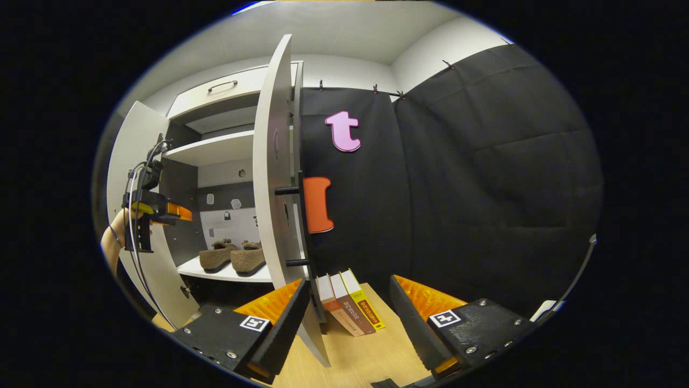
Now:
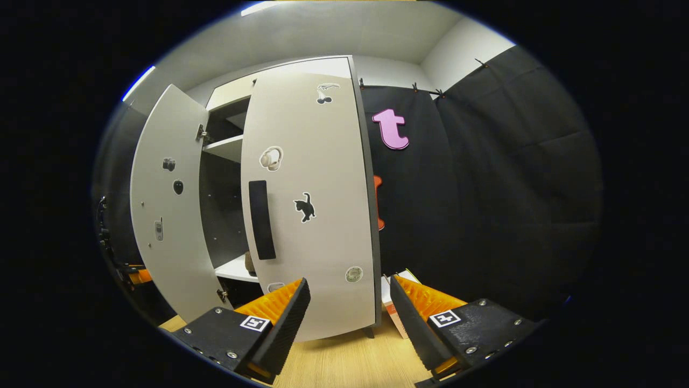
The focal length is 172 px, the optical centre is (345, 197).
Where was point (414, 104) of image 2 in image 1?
[371, 106]
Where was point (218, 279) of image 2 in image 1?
[181, 276]
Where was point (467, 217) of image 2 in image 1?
[418, 218]
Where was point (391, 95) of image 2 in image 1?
[349, 97]
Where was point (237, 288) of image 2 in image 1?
[199, 284]
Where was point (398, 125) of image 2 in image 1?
[351, 127]
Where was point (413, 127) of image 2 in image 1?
[367, 129]
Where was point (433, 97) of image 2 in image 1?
[392, 99]
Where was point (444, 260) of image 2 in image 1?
[397, 260]
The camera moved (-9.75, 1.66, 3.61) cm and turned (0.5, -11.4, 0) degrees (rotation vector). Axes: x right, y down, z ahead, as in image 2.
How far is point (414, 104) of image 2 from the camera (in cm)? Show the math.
Same point in image 1: (371, 106)
Lens distortion: too large to triangulate
Depth by eye: about 100.0 cm
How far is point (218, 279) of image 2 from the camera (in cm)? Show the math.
Same point in image 1: (181, 276)
Lens distortion: too large to triangulate
Depth by eye: about 39.8 cm
